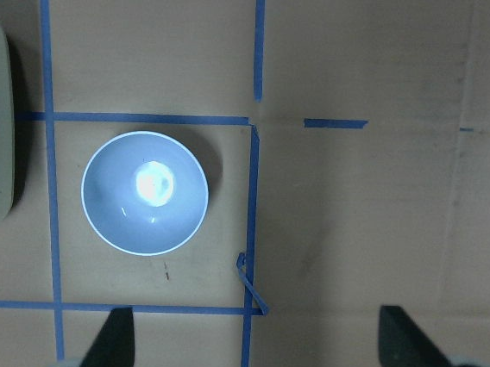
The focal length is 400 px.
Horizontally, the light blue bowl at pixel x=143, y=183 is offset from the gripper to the left.
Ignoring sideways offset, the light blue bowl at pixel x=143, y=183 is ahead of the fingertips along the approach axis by 0.32 metres.
